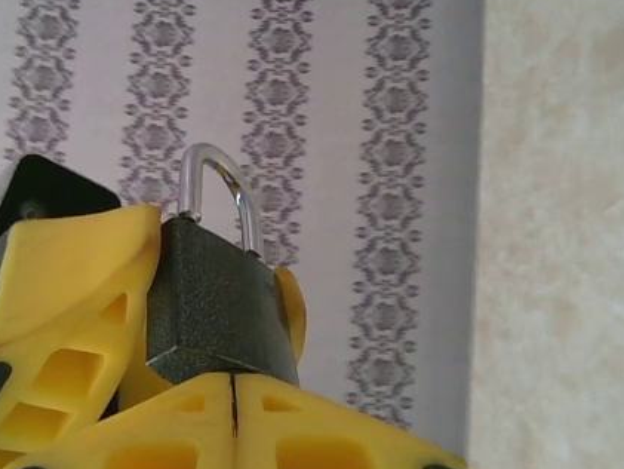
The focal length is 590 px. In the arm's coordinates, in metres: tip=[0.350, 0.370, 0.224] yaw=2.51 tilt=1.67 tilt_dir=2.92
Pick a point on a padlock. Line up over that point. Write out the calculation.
Padlock: pixel (217, 318)
Where the gripper would land: (232, 403)
Error right in the image ≈ 0.014 m, after correcting for the viewing angle (in raw pixels, the point is left of the landing spot)
Error up in the image ≈ -0.001 m
Image right, in the arm's axes = (cos(yaw), sin(yaw)) = (cos(2.51), sin(2.51)) = (-0.807, 0.590)
Image up, in the arm's axes = (-sin(yaw), cos(yaw)) = (-0.590, -0.807)
Move = error right × image right + error up × image up = 0.014 × (-0.807, 0.590) + (-0.001) × (-0.590, -0.807) = (-0.011, 0.009) m
Target = tip + move = (0.350, 0.370) + (-0.011, 0.009) = (0.339, 0.379) m
Distance to move = √((-0.011)² + 0.009²) = 0.014 m
Already lined up (within 0.02 m)? 0.014 < 0.02, so yes
